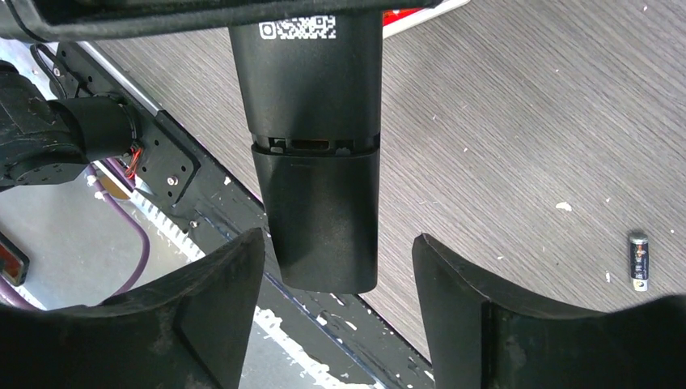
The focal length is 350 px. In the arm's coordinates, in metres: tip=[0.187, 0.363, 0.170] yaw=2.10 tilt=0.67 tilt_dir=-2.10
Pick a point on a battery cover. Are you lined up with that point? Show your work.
Battery cover: at (319, 220)
Where the gripper would land if lowered straight down: (337, 235)
Error right in the image: about 0.007 m (as if seen from straight overhead; perspective puts the point's pixel left of the landing spot)
Error up in the image: about 0.019 m
Image right, in the arm's axes = (cos(yaw), sin(yaw)) = (cos(2.10), sin(2.10)) = (-0.505, 0.863)
Image up, in the arm's axes = (-sin(yaw), cos(yaw)) = (-0.863, -0.505)
Move = error right * image right + error up * image up = 0.007 * (-0.505, 0.863) + 0.019 * (-0.863, -0.505) = (-0.020, -0.004) m
Target = tip + move = (0.187, 0.363) + (-0.020, -0.004) = (0.167, 0.359) m
Distance to move = sqrt((-0.020)^2 + (-0.004)^2) = 0.02040 m
Lined up (within 0.02 m)? 0.02040 >= 0.02, so no
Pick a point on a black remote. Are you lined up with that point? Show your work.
Black remote: at (315, 121)
Where the gripper would land if lowered straight down: (337, 235)
Error right in the image: about 0.010 m (as if seen from straight overhead; perspective puts the point's pixel left of the landing spot)
Error up in the image: about 0.051 m
Image right, in the arm's axes = (cos(yaw), sin(yaw)) = (cos(2.10), sin(2.10)) = (-0.505, 0.863)
Image up, in the arm's axes = (-sin(yaw), cos(yaw)) = (-0.863, -0.505)
Move = error right * image right + error up * image up = 0.010 * (-0.505, 0.863) + 0.051 * (-0.863, -0.505) = (-0.049, -0.017) m
Target = tip + move = (0.187, 0.363) + (-0.049, -0.017) = (0.138, 0.346) m
Distance to move = sqrt((-0.049)^2 + (-0.017)^2) = 0.052 m
Lined up (within 0.02 m)? 0.052 >= 0.02, so no
